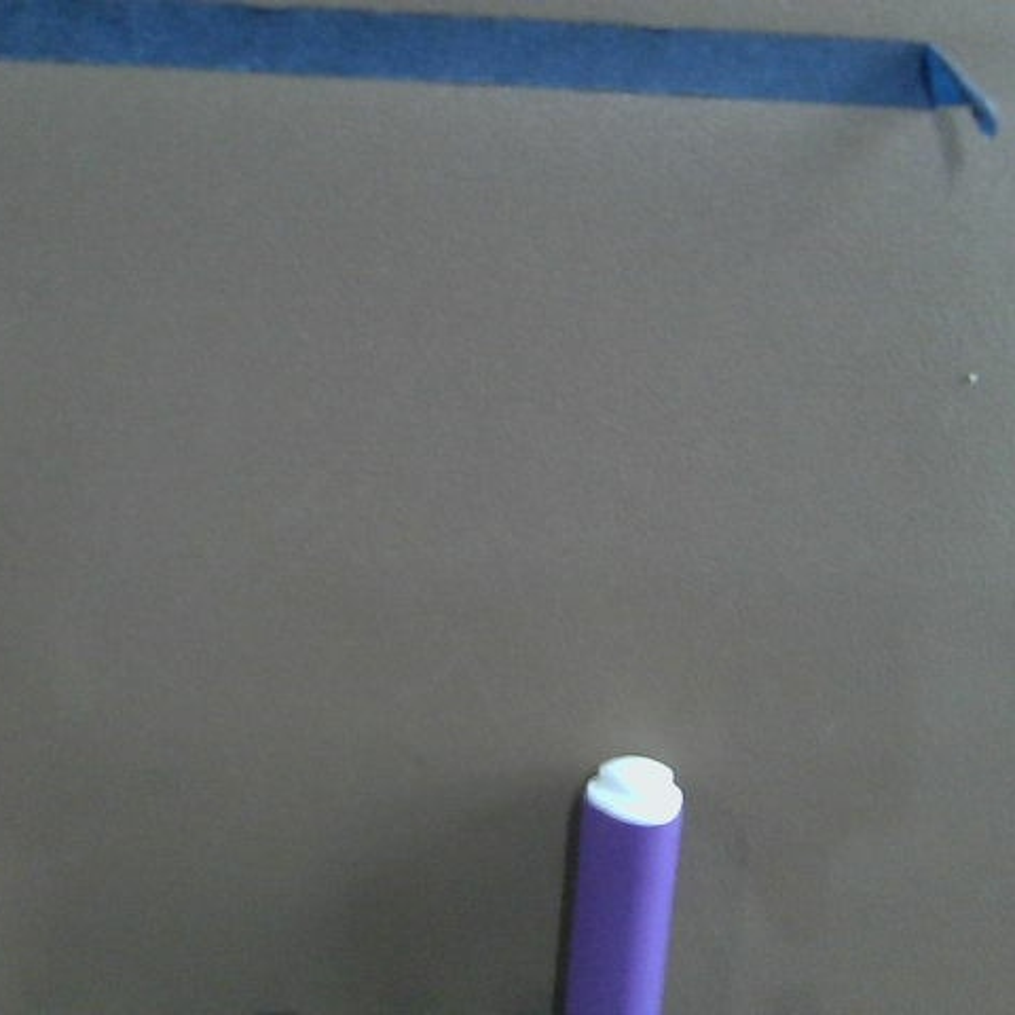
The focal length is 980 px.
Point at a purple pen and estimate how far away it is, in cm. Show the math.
Position in the image: (631, 802)
Endpoints: (576, 882), (673, 892)
Size in pixels = √((673 - 576)² + (892 - 882)²) = 98 px
Real size ≈ 1.6 cm
Depth = focal length × real size / size in pixels = 980 × 1.6 / 98 = 16.0 cm
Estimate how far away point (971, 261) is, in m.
0.156
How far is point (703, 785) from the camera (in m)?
0.166
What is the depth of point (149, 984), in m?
0.167
